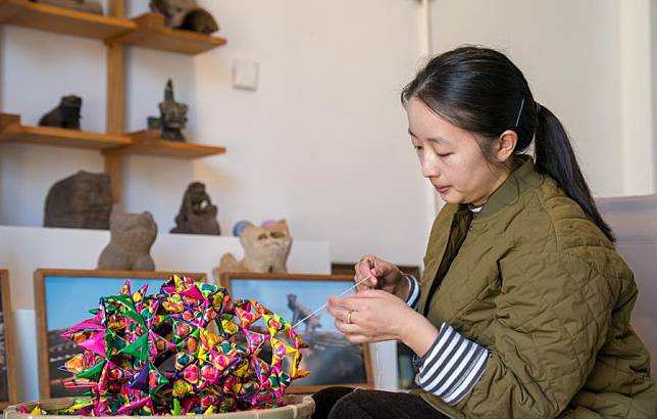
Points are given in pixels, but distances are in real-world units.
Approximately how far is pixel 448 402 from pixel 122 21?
6.44 feet

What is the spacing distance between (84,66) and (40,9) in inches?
11.1

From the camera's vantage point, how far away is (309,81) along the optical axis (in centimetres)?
339

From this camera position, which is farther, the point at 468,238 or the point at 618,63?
the point at 618,63

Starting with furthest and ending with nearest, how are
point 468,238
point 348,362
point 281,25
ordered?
point 281,25 → point 348,362 → point 468,238

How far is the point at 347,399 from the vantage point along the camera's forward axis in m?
1.24

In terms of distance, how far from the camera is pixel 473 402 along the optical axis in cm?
116

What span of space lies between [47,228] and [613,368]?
1709 millimetres

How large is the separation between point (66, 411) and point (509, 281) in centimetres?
57

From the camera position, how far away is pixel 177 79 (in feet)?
10.1

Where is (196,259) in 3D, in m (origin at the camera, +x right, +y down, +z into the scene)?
(-0.38, 0.14, 2.72)

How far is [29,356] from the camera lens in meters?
2.29

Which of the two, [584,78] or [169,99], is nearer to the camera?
[169,99]

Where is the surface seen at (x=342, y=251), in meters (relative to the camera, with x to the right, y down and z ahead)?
(0.05, 0.15, 3.43)

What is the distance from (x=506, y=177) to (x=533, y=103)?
0.36ft

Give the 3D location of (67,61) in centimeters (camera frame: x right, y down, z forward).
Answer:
(-79, -45, 288)

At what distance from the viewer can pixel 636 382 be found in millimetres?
1234

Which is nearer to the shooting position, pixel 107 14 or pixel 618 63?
pixel 107 14

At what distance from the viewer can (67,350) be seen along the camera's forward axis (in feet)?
7.50

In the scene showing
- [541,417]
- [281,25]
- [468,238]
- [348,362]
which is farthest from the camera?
[281,25]

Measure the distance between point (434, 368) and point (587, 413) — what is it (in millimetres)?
197

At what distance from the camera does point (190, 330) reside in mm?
1114

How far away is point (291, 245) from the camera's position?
280cm
